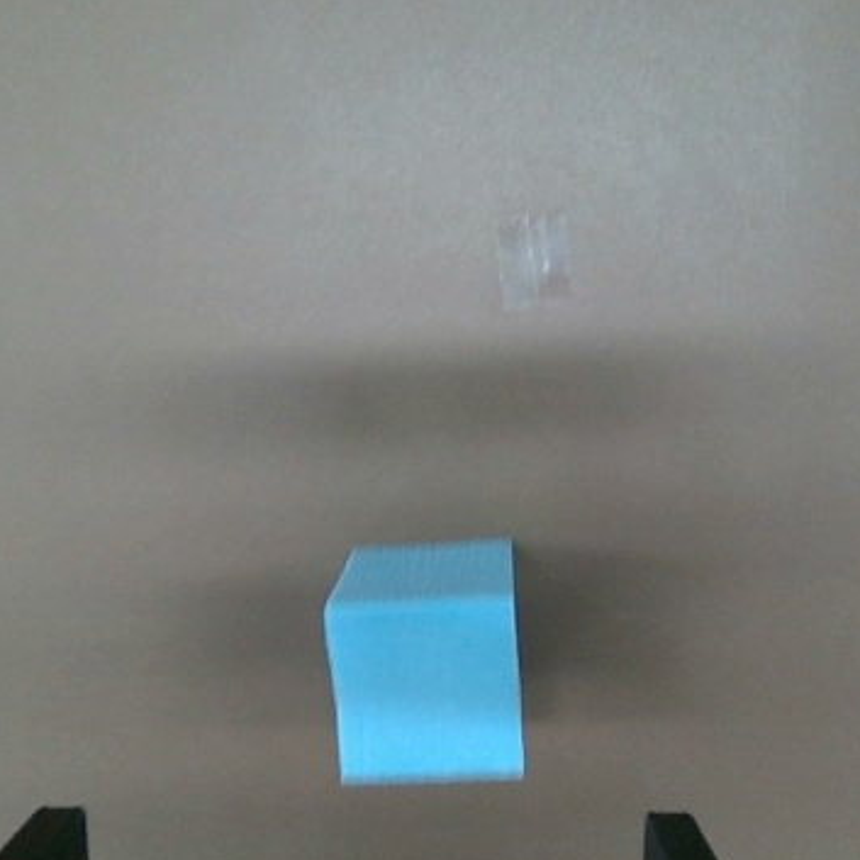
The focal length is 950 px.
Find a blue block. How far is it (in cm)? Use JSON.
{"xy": [417, 615], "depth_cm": 29.2}
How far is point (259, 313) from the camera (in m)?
0.332
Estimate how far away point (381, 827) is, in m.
0.381
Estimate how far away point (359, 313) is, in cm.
32.9
